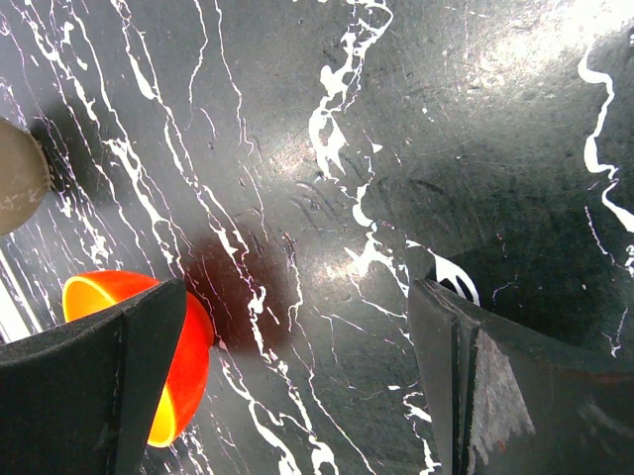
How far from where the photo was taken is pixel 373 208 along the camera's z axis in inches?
6.03

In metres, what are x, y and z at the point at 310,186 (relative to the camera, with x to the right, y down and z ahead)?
(-0.003, -0.024, 0.168)

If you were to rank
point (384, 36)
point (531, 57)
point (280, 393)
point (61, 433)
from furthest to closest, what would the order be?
point (280, 393)
point (384, 36)
point (531, 57)
point (61, 433)

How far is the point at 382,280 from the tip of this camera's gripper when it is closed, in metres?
0.037

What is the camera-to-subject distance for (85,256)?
0.345 metres

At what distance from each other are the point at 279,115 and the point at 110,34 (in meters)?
0.128

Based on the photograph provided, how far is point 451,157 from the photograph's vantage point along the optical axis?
12.9cm

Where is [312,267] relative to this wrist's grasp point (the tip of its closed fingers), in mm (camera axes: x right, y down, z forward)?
(6, -4, 34)

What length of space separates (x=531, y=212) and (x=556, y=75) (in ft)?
0.129

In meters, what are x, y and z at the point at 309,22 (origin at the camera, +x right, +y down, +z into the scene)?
(-0.003, -0.081, 0.143)

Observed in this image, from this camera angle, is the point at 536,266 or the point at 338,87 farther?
the point at 338,87

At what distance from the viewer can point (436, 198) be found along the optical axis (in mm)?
137

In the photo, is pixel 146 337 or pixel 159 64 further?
pixel 159 64

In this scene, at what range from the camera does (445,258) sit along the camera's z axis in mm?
142

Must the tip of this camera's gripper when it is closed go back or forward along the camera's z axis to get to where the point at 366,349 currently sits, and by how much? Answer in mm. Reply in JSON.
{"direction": "forward", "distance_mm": 32}

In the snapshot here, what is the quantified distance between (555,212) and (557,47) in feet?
0.150

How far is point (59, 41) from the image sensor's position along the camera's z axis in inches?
9.81

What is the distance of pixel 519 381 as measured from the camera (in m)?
0.062

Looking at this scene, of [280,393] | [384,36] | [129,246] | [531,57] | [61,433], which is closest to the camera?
[61,433]

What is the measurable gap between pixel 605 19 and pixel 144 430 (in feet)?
0.552

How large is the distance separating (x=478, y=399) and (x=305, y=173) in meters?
0.114

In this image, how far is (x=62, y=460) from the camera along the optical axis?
0.269 ft

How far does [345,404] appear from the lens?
0.665 feet

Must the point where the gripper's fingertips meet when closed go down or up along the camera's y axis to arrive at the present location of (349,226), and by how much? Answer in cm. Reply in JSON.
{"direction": "up", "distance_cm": 2.3}

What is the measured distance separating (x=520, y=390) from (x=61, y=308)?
1.636ft

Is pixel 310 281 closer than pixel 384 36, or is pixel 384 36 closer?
pixel 384 36

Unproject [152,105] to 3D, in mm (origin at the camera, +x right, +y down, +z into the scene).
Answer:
(-92, -75, 214)
